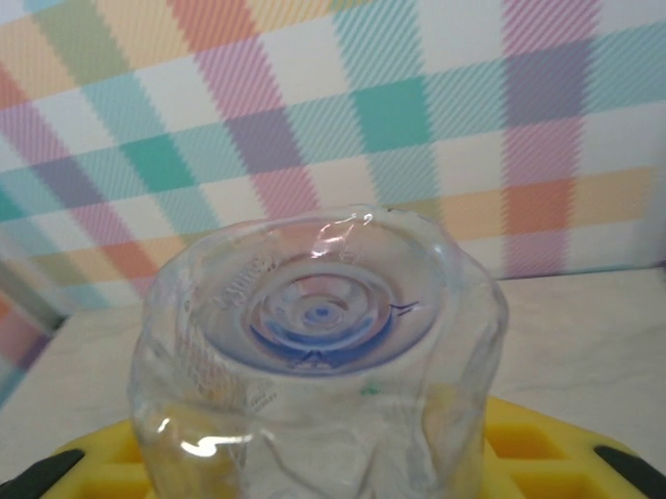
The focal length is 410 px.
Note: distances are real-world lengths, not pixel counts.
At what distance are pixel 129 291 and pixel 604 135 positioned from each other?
84.4 cm

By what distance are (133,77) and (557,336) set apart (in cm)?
65.9

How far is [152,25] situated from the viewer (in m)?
0.471

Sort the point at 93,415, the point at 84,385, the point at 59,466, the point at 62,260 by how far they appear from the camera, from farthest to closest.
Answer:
the point at 62,260 → the point at 84,385 → the point at 93,415 → the point at 59,466

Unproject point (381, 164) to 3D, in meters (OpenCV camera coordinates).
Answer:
(0.073, -0.118, 0.559)

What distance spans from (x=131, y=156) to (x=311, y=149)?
0.273 m

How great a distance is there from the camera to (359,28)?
0.445m

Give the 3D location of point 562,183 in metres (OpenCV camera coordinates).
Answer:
(0.313, -0.090, 0.543)

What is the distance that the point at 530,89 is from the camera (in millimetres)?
467

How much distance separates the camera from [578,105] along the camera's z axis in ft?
1.549

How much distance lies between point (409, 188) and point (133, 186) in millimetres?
426

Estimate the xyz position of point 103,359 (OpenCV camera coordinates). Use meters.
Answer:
(-0.425, 0.205, 0.768)

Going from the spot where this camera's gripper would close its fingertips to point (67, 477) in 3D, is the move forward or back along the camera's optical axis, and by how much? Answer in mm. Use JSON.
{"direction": "back", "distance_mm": 36}

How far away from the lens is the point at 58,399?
722mm

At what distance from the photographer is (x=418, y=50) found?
0.453 m

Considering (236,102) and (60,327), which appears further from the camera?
(60,327)

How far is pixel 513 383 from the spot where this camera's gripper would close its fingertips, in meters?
0.513

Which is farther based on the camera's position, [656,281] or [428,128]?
[656,281]

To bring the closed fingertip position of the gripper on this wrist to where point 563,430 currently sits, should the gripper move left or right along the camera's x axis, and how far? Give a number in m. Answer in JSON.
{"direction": "right", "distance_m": 0.038}

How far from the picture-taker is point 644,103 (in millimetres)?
461

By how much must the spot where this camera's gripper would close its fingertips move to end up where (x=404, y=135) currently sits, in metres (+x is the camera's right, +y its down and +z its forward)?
(0.097, -0.184, 0.433)

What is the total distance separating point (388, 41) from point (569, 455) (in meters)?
0.472

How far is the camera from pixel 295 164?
576mm

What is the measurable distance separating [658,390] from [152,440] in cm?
59.5

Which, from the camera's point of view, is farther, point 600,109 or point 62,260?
point 62,260

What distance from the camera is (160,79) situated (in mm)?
515

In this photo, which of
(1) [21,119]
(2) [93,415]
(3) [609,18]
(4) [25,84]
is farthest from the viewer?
(2) [93,415]
